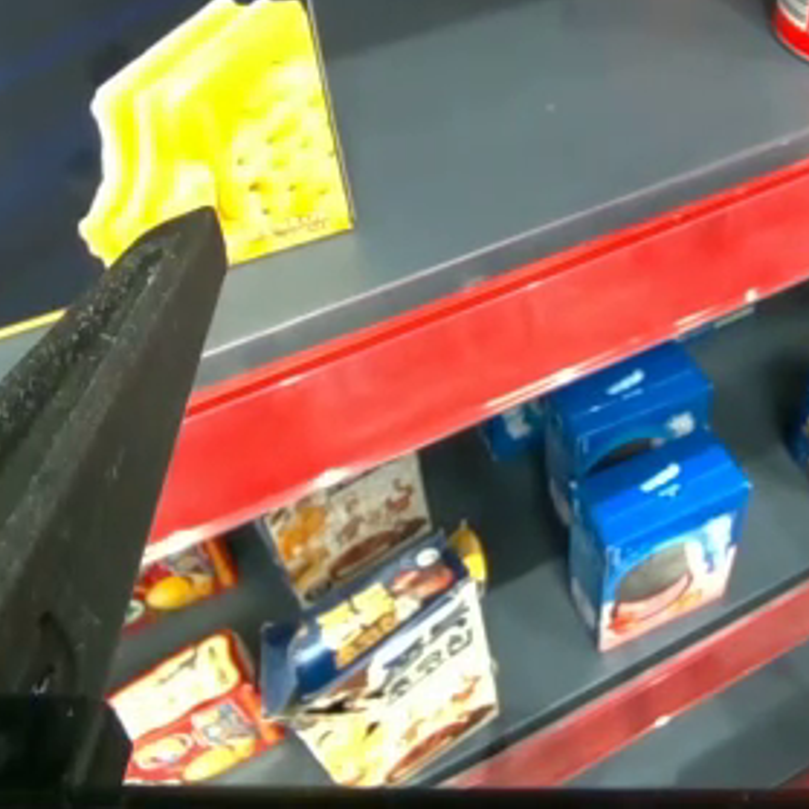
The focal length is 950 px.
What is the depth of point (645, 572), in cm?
54.0
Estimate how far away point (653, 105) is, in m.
0.329
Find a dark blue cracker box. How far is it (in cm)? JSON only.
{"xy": [662, 503], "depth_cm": 52.3}
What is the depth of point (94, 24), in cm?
21.1
